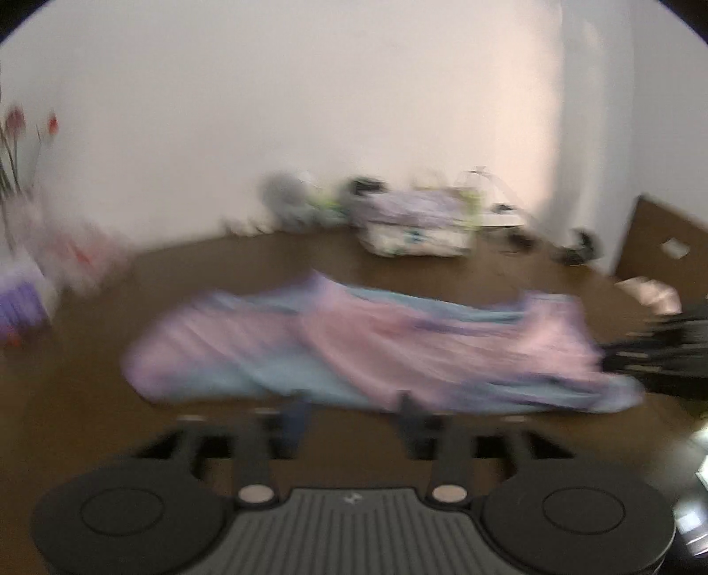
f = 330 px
[INFO] the brown table located at x=89, y=398 camera distance: 25.7 cm.
[INFO] pixel x=449, y=353 compared to pixel x=190, y=150, nearer: Pixel x=449, y=353.
[INFO] pixel x=449, y=353–pixel x=588, y=392 distance: 15.9 cm.
[INFO] nearest pick (pixel x=588, y=392, pixel x=589, y=438): Pixel x=589, y=438.
[INFO] straight-line distance pixel x=389, y=362 to the brown table located at x=89, y=398: 31.8 cm.
